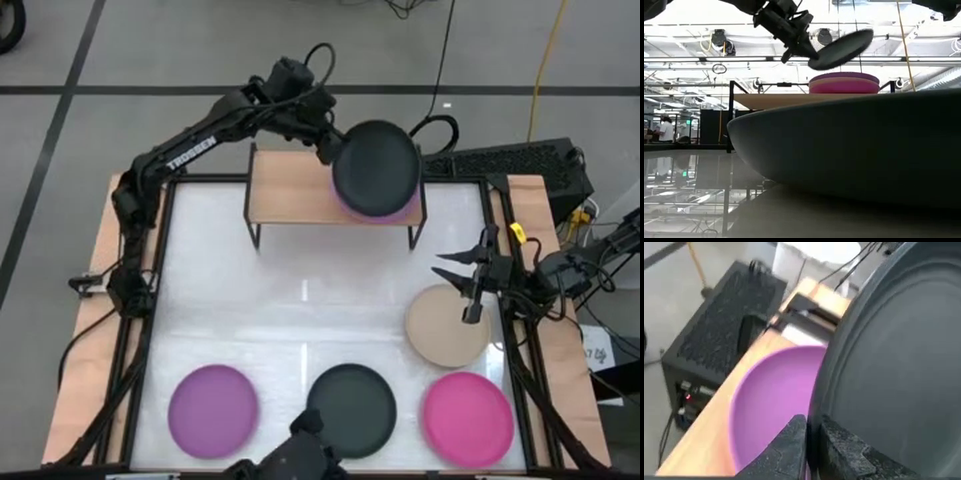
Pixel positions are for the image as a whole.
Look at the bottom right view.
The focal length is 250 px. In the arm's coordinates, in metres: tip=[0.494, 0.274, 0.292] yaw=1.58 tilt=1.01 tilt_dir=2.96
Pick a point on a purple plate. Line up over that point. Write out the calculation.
Purple plate: at (769, 396)
Spot straight below the gripper: (810, 427)
Error right in the image ≈ 0.003 m
Error up in the image ≈ 0.081 m
Image right, in the arm's axes = (cos(yaw), sin(yaw)) = (cos(1.58), sin(1.58)) = (-0.009, 1.000)
Image up, in the arm's axes = (-sin(yaw), cos(yaw)) = (-1.000, -0.009)
Move = error right × image right + error up × image up = 0.003 × (-0.009, 1.000) + 0.081 × (-1.000, -0.009) = (-0.081, 0.002) m
Goal = tip + move = (0.494, 0.274) + (-0.081, 0.002) = (0.413, 0.276) m
Length of the move = √((-0.081)² + 0.002²) = 0.081 m
Lined up to begin with (within 0.02 m)? 0.081 ≥ 0.02, so no
